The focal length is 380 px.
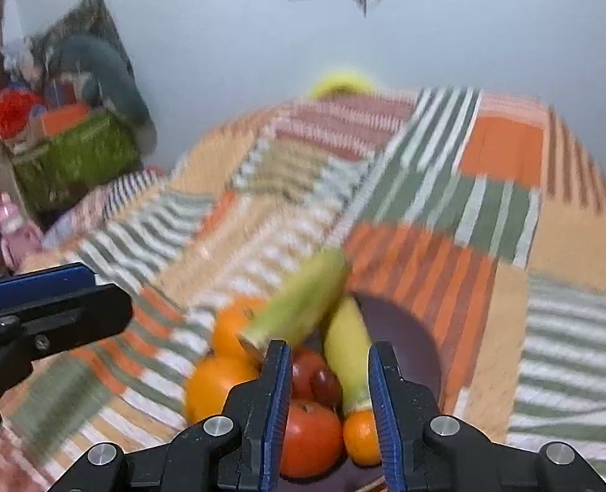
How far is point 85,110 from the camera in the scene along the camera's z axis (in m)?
1.341

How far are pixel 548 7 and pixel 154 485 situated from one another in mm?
1387

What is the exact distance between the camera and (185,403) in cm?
23.6

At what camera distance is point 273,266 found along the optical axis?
384mm

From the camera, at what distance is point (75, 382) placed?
0.287 m

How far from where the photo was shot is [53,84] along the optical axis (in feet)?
4.179

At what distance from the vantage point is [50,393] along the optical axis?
0.274m

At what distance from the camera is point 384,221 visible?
41.7 centimetres

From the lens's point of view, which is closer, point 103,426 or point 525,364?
point 525,364

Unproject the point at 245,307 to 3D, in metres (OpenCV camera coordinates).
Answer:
(-0.044, 0.046, 0.288)

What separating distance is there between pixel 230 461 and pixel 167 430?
228mm

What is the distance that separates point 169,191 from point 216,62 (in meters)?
0.999

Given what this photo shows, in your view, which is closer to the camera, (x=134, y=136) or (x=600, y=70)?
(x=600, y=70)

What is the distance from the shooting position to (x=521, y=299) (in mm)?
294

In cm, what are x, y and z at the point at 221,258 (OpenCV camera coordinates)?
(-9.2, 1.4, 42.7)

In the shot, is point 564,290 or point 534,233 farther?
point 534,233

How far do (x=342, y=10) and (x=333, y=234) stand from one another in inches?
40.68

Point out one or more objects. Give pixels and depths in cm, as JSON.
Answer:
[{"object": "yellow banana", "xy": [347, 353], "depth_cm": 25.5}, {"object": "green corn cob", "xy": [300, 306], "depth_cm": 24.8}, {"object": "tomato", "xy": [310, 439], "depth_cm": 19.9}, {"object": "dark plate", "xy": [412, 331], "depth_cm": 27.9}]
